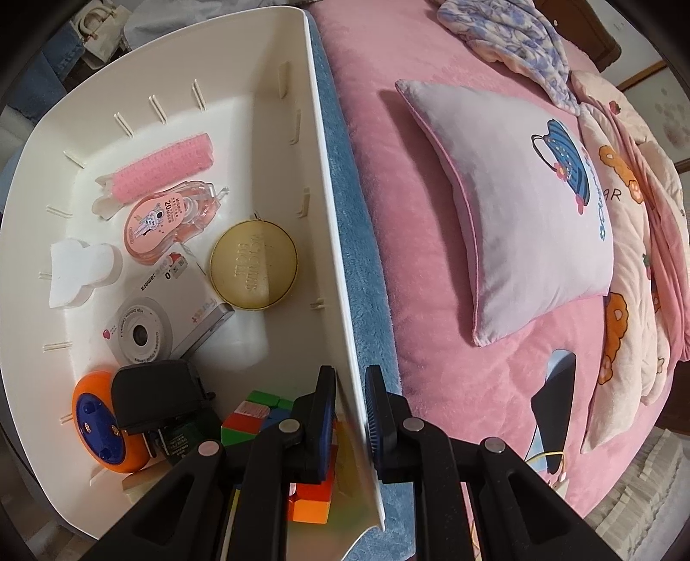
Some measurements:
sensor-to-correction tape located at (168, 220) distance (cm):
13
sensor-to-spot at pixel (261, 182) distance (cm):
16
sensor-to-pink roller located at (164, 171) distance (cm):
13
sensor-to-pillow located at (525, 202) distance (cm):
24
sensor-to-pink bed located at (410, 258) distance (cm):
33
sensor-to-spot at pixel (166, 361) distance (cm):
11
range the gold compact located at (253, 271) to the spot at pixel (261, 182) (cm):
7
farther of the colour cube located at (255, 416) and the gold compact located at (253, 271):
gold compact
